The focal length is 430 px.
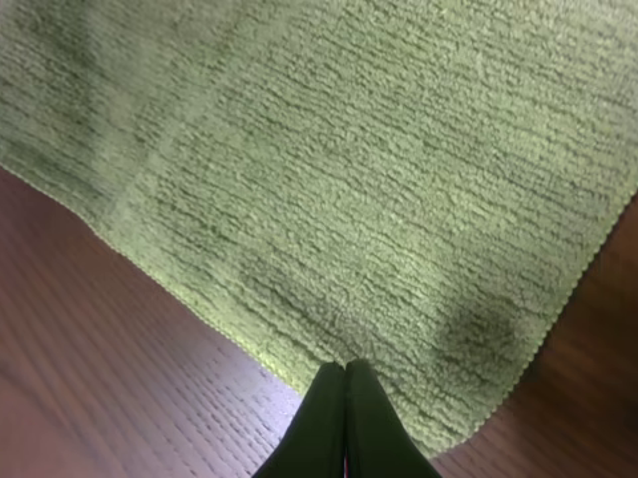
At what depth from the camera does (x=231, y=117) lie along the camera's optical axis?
0.520 ft

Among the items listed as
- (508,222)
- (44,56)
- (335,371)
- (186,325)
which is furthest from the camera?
(44,56)

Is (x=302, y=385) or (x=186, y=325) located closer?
(x=302, y=385)

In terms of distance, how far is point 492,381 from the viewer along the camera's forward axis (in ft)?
0.386

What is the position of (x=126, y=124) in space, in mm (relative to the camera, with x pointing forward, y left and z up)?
(181, 79, 47)

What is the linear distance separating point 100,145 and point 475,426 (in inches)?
7.03

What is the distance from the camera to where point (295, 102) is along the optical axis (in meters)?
0.148

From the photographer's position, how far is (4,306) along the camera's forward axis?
0.214m

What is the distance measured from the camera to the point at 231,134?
0.158 meters

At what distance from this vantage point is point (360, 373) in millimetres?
86

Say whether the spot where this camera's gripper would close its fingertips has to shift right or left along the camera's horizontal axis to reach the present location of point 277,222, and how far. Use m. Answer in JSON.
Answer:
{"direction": "left", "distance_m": 0.018}

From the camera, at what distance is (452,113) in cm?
12.6

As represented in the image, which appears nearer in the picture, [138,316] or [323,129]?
[323,129]

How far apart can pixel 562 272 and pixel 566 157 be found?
0.102 feet

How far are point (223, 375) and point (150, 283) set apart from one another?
0.159 feet

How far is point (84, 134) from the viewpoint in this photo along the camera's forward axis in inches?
7.51

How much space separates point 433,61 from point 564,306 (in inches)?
3.13

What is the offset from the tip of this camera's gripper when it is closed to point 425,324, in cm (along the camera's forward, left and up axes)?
(3.2, -2.8, 0.9)

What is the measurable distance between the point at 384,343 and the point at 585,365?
0.054 meters

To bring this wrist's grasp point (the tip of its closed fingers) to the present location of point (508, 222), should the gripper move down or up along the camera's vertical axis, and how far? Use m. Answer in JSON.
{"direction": "up", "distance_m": 0.039}

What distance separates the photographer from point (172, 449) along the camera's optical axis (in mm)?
167

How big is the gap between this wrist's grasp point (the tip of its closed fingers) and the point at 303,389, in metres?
0.050

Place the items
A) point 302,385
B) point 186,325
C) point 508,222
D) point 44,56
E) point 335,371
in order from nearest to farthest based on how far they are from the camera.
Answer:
point 335,371 → point 508,222 → point 302,385 → point 186,325 → point 44,56

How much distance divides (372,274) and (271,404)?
0.059 metres

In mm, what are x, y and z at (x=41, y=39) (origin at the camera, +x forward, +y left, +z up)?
(206, 129, 94)

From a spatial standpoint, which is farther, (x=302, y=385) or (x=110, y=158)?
(x=110, y=158)

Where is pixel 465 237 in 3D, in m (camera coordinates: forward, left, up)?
(0.122, -0.042, 0.001)
